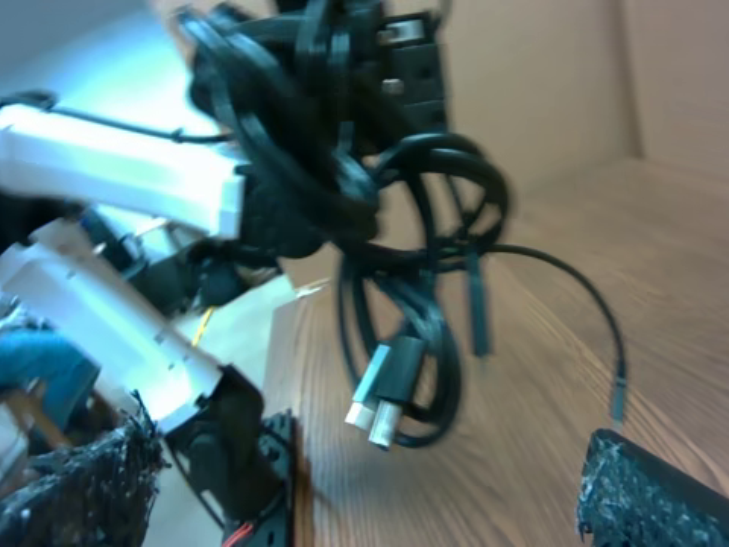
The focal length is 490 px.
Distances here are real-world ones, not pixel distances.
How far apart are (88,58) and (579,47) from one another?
124.82 inches

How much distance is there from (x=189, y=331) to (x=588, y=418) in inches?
124.38

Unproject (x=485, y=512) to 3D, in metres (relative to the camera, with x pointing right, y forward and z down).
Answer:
(0.104, 0.423, 0.206)

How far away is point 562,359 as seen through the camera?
21.61 inches

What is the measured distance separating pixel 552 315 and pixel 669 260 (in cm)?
17.1

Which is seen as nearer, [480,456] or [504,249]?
[480,456]

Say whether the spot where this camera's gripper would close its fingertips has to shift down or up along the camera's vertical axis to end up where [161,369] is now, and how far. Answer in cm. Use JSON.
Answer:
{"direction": "down", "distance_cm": 4.7}

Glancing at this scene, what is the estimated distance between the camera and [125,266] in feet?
11.61

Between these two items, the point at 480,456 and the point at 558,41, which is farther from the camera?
the point at 558,41

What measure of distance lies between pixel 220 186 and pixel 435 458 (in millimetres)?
342

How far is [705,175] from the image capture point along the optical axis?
2.587 ft

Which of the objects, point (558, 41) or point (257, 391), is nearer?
point (257, 391)

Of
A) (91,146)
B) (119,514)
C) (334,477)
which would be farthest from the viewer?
(334,477)

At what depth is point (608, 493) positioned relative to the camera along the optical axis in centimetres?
8.6

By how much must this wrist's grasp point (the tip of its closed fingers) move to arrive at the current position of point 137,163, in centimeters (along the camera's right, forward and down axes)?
(-15.5, 23.9, -10.8)

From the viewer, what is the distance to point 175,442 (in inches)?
16.74

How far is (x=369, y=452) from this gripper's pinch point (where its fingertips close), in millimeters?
477

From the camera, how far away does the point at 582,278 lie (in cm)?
64.2

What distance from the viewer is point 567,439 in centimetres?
45.3

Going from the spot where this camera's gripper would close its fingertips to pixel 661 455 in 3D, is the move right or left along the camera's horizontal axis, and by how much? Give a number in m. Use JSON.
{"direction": "right", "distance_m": 0.245}

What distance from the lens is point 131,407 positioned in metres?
0.42

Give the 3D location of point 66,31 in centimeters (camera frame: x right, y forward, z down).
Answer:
(-181.9, 301.9, -147.9)

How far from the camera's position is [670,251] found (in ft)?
2.11

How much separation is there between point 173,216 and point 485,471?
1.154 feet

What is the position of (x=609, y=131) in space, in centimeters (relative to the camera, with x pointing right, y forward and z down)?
(49.5, 97.6, -28.6)

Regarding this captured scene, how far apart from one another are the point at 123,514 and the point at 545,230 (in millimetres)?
841

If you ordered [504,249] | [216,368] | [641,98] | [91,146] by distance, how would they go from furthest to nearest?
[641,98] > [504,249] > [216,368] > [91,146]
